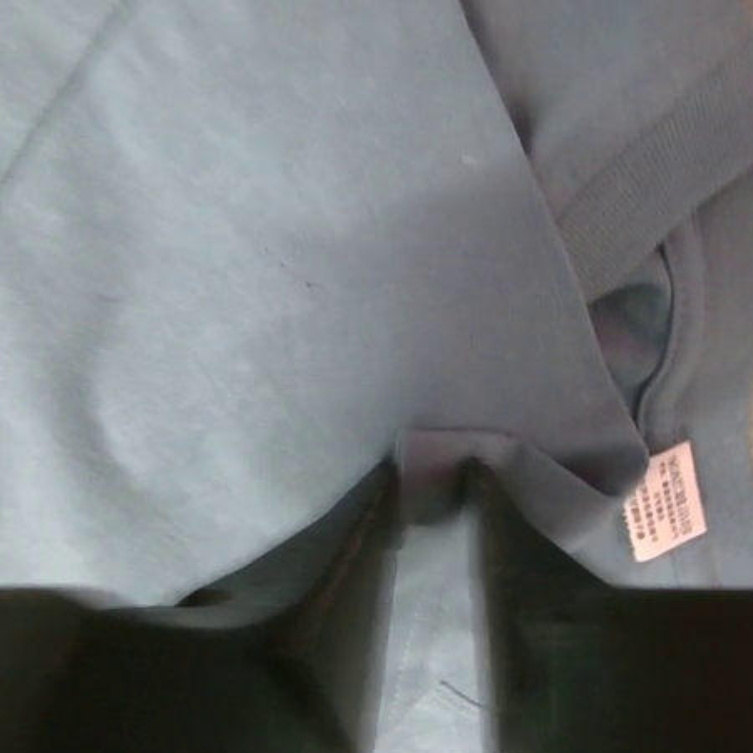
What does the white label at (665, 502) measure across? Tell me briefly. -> Width-wise, the white label at (665, 502) comes in at 0.8 inches.
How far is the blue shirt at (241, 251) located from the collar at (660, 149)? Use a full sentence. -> Measured in 3D, the distance from the blue shirt at (241, 251) to the collar at (660, 149) is 3.2 inches.
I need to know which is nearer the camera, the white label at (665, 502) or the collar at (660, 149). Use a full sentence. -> Measured from the camera, the closer of the white label at (665, 502) and the collar at (660, 149) is the collar.
